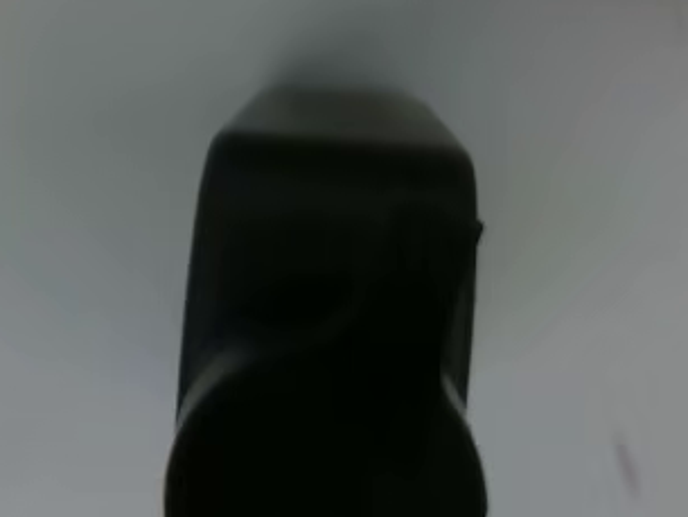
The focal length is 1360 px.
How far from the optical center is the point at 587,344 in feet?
0.899

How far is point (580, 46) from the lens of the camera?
0.264 meters

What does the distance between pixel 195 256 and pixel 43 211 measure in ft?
0.269

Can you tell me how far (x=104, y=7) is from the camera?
0.264 metres

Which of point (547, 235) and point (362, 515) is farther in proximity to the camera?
point (547, 235)

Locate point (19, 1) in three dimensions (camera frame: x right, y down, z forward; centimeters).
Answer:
(-6.4, -5.1, 26.4)

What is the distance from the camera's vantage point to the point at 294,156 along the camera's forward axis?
0.629 feet

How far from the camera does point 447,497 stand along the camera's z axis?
6.12 inches

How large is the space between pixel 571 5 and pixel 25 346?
0.127m

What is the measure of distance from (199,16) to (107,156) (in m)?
0.033

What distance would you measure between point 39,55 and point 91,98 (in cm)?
1.3

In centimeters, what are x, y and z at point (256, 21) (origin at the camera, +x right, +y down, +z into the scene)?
(-1.7, -4.6, 26.4)

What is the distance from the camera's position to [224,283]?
0.190 metres

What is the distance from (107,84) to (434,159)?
9.6 cm

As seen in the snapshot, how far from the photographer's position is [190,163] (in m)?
0.269

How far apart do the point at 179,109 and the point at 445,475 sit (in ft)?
0.431

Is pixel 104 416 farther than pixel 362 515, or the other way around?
pixel 104 416

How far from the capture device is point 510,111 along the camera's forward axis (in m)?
0.267

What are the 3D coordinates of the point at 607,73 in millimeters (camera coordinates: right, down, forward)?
(50, -35, 265)

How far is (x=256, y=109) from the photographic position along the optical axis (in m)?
0.237

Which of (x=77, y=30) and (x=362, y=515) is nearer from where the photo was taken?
(x=362, y=515)
